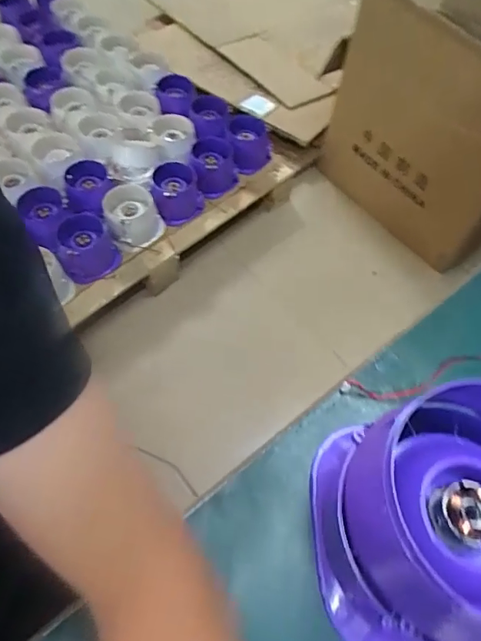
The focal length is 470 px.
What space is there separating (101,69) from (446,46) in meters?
1.05

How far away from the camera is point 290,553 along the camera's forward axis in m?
0.30

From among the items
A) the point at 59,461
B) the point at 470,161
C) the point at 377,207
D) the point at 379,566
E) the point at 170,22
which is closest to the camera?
the point at 59,461

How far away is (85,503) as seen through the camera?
0.20 meters

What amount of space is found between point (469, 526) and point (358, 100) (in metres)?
1.11

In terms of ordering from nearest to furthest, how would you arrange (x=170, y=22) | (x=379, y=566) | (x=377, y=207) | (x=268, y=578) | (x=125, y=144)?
1. (x=379, y=566)
2. (x=268, y=578)
3. (x=125, y=144)
4. (x=377, y=207)
5. (x=170, y=22)

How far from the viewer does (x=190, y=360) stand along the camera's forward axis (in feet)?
4.35

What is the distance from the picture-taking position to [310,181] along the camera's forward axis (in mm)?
1504

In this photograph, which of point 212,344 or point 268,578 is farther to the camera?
point 212,344

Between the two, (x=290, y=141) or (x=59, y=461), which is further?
(x=290, y=141)

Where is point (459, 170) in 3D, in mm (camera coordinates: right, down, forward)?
(540, -369, 1168)

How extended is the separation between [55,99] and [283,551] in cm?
144.1

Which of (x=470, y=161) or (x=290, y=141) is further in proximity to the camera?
(x=290, y=141)

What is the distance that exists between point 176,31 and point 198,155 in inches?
32.58

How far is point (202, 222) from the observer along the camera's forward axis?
125.2 centimetres

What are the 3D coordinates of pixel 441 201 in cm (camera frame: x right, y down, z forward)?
(54.3, -32.1, 128.2)

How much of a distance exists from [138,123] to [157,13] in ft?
2.89

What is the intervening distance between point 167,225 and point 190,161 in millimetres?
191

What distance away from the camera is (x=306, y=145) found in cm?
151.1

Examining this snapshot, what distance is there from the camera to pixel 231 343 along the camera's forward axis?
1.33 metres

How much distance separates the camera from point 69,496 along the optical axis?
0.20 meters

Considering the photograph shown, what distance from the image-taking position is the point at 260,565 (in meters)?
0.29

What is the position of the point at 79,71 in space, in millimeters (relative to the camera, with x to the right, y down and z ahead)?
(-478, -738, 1410)
